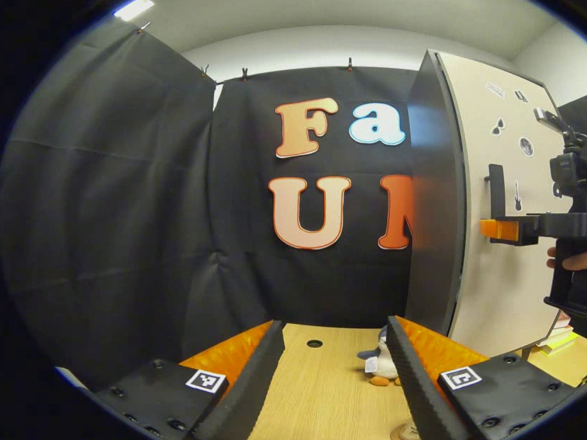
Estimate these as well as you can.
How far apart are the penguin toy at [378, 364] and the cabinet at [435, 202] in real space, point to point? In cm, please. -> 51.5 centimetres
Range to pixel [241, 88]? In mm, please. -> 963 millimetres
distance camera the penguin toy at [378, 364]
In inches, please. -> 18.8 inches
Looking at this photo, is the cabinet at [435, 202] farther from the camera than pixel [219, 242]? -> no
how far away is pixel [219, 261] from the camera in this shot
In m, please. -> 0.966 metres
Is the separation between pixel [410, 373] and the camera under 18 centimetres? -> yes
